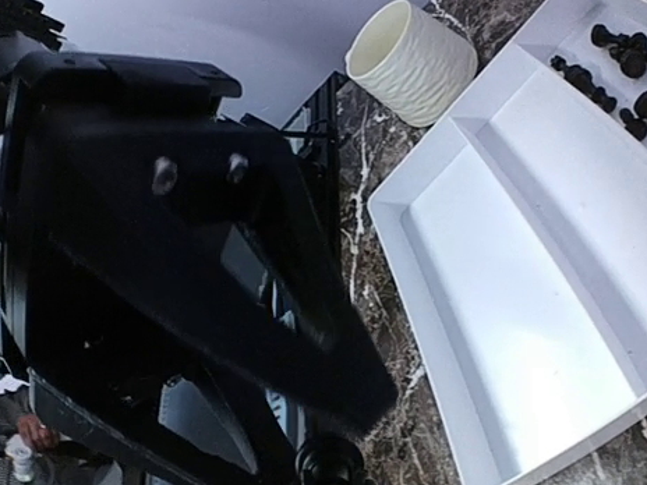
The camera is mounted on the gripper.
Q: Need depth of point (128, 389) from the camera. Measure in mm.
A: 123
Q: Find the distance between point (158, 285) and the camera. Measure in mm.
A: 80
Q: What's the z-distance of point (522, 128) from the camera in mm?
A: 334
